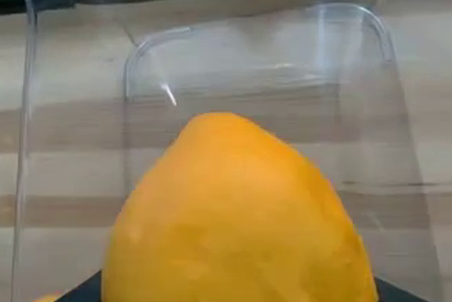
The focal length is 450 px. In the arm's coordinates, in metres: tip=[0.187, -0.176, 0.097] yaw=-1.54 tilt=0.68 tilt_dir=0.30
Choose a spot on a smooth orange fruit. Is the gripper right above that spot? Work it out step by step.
Smooth orange fruit: pixel (239, 290)
Where the gripper would land: (238, 285)
Gap right in the picture ≈ 0.005 m
Gap up in the picture ≈ -0.005 m
Picture right, in the arm's axes = (cos(yaw), sin(yaw)) = (cos(-1.54), sin(-1.54)) = (0.031, -1.000)
Picture up, in the arm's axes = (-sin(yaw), cos(yaw)) = (1.000, 0.031)
Move = gap right × picture right + gap up × picture up = 0.005 × (0.031, -1.000) + (-0.005) × (1.000, 0.031) = (-0.005, -0.005) m
Goal = tip + move = (0.187, -0.176) + (-0.005, -0.005) = (0.182, -0.181) m
Distance to move = √((-0.005)² + (-0.005)²) = 0.007 m
Lined up (within 0.02 m)? 0.007 < 0.02, so yes
